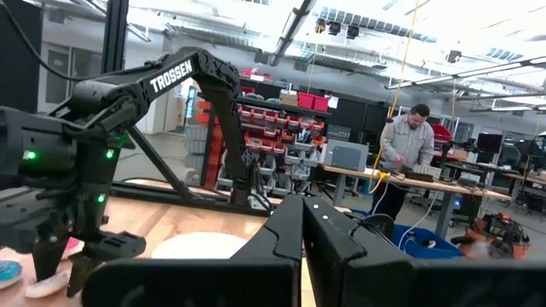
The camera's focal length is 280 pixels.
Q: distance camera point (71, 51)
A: 423.6 centimeters
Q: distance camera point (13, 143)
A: 24.5 centimeters
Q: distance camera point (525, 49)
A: 385.6 centimeters
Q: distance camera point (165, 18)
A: 452.2 centimeters
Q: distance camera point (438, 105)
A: 509.9 centimeters
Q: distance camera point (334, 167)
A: 248.1 centimeters
